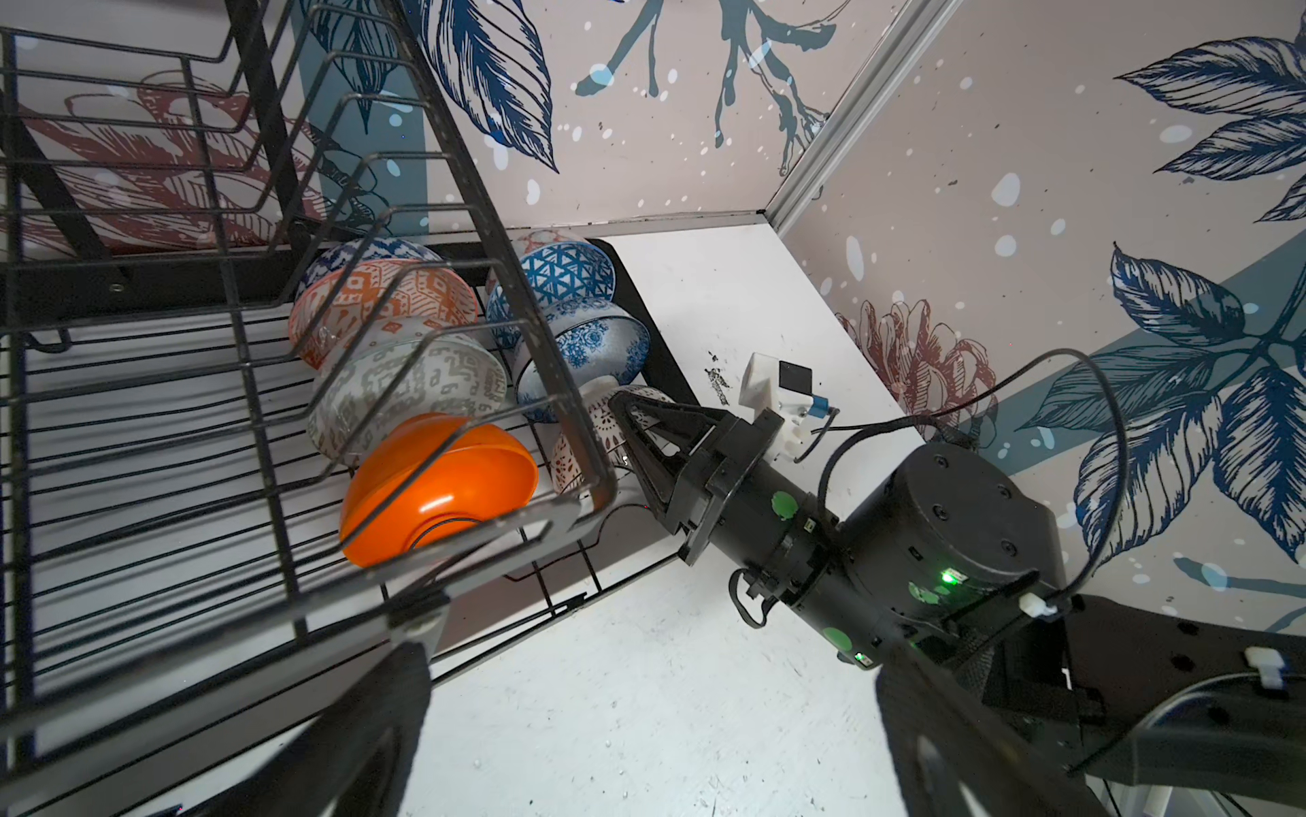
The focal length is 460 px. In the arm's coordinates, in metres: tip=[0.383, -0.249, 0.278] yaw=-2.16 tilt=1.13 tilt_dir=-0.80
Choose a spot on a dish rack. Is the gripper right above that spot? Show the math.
Dish rack: at (188, 600)
Where the gripper would land: (480, 725)
Error right in the picture ~ -0.173 m
Error up in the picture ~ 0.055 m
Picture right, in the arm's axes = (cos(yaw), sin(yaw)) = (cos(-2.16), sin(-2.16)) = (-0.556, -0.831)
Picture up, in the arm's axes = (-sin(yaw), cos(yaw)) = (0.831, -0.556)
Move = error right * picture right + error up * picture up = -0.173 * (-0.556, -0.831) + 0.055 * (0.831, -0.556) = (0.142, 0.113) m
Target = tip + move = (0.383, -0.249) + (0.142, 0.113) = (0.525, -0.136) m
Distance to move = sqrt(0.142**2 + 0.113**2) = 0.181 m
Lined up (within 0.02 m)? 0.181 >= 0.02, so no
